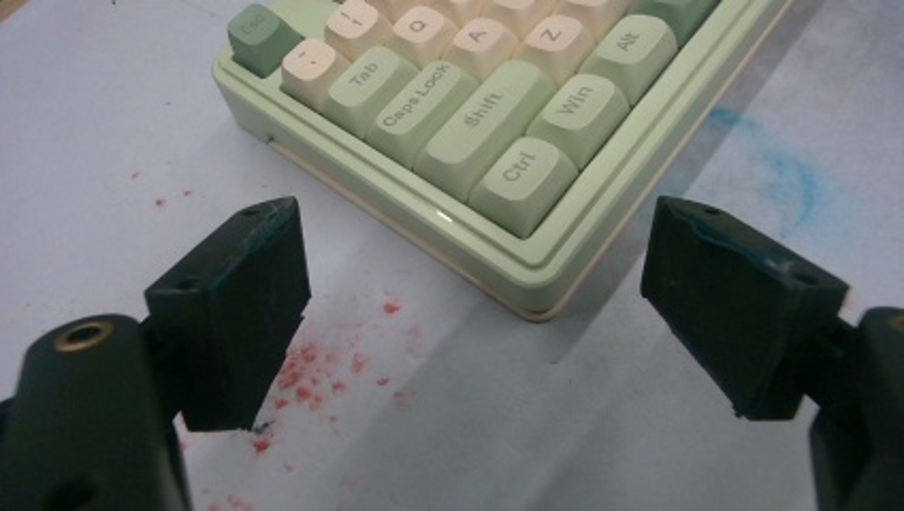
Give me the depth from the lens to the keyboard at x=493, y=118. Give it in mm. 117 mm
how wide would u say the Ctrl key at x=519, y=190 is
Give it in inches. 0.9 in
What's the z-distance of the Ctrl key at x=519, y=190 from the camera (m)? 0.106 m
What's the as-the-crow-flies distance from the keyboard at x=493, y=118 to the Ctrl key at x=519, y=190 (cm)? 2.3 cm
